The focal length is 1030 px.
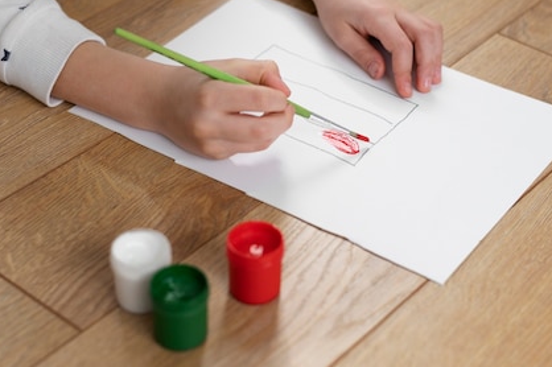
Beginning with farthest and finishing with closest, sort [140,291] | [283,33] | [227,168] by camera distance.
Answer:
[283,33] → [227,168] → [140,291]

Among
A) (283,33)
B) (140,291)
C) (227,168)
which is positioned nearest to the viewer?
(140,291)

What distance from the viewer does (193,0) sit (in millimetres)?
1236

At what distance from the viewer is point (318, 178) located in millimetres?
970

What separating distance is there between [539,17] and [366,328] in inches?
21.9

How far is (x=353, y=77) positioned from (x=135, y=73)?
0.78ft

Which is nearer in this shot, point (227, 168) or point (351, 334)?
point (351, 334)

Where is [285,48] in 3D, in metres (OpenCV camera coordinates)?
(0.01, -0.15, 1.14)

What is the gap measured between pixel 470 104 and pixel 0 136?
0.48 m

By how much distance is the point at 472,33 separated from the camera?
1201 mm

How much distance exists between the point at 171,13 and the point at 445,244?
1.57ft

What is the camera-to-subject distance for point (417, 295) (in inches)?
34.3

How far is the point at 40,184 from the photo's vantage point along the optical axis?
0.98 m

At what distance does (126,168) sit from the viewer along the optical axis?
99cm

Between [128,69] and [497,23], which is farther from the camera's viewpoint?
[497,23]

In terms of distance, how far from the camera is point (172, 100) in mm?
976

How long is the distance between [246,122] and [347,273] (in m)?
0.17

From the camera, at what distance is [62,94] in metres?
1.05

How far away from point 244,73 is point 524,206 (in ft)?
0.96

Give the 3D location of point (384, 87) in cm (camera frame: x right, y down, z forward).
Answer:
(12, -10, 109)

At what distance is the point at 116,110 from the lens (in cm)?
103

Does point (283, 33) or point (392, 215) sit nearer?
point (392, 215)

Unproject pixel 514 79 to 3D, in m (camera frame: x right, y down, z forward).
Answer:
(0.26, -0.11, 1.13)
